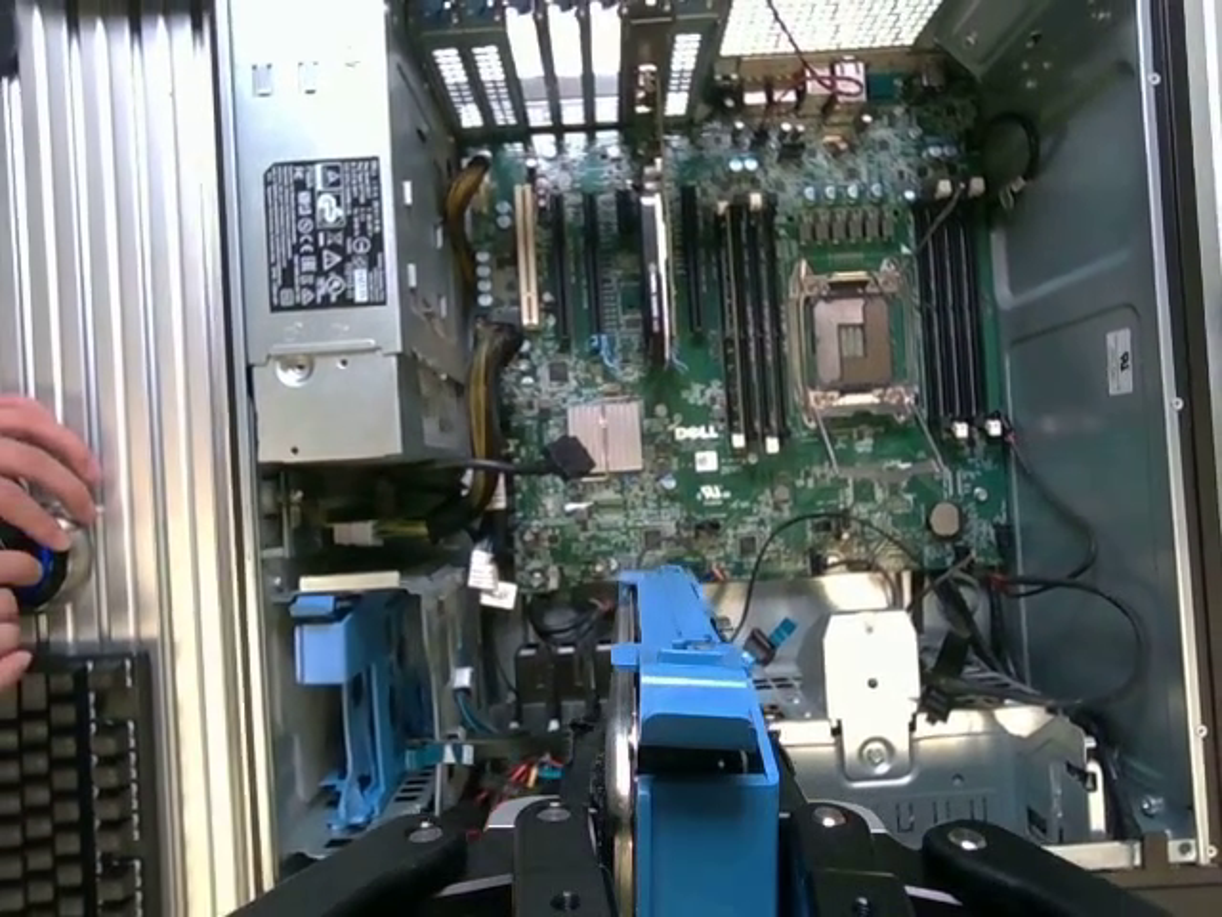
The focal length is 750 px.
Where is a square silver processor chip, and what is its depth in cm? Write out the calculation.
Pixel: (604, 425)
Edges: (603, 402), (606, 472)
Apparent size = √((606 − 603)² + (472 − 402)²) = 70 px
True size ≈ 4.3 cm
Depth = focal length × true size / apparent size = 750 × 4.3 / 70 = 46.1 cm
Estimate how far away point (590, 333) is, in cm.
47.0
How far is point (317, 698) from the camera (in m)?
0.374
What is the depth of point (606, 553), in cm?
46.9
